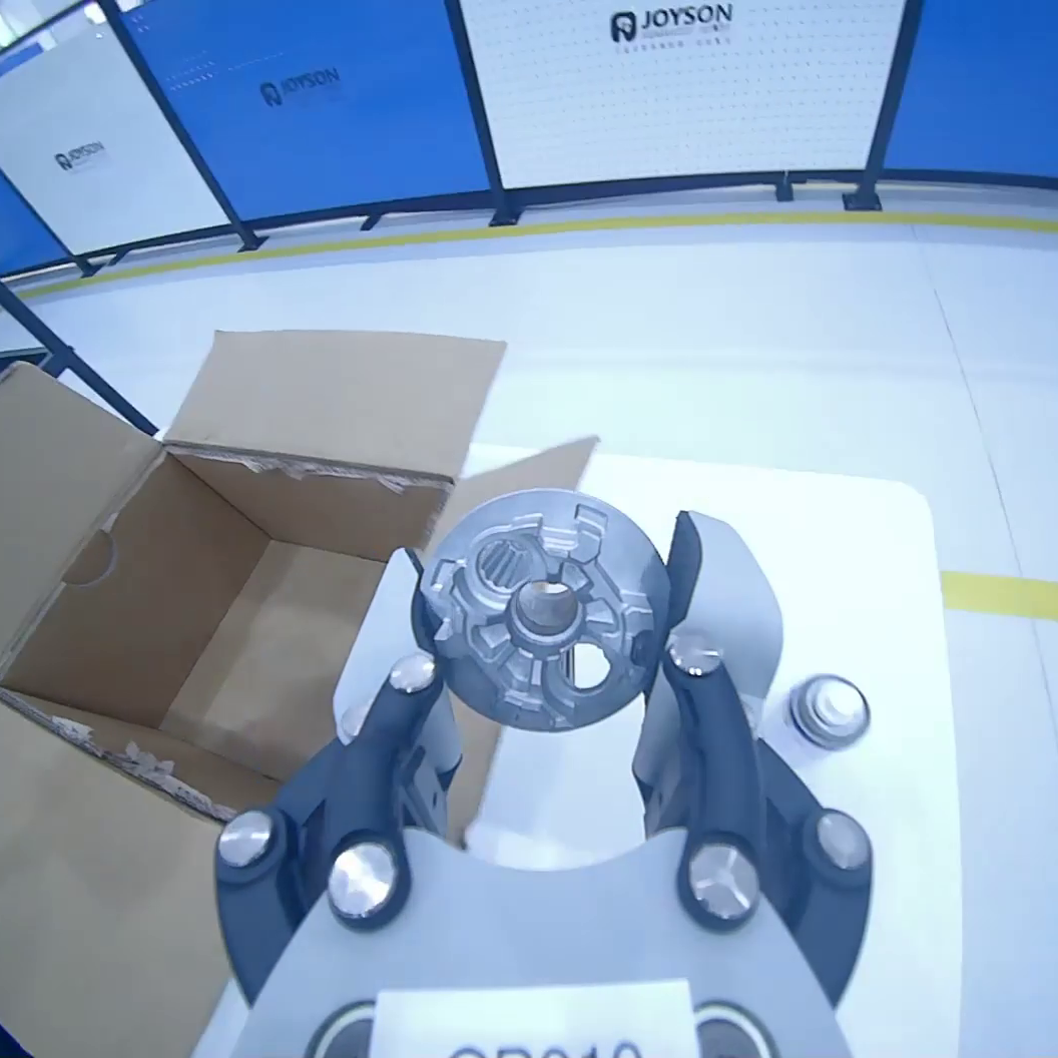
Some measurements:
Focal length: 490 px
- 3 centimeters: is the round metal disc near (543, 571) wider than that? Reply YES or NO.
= YES
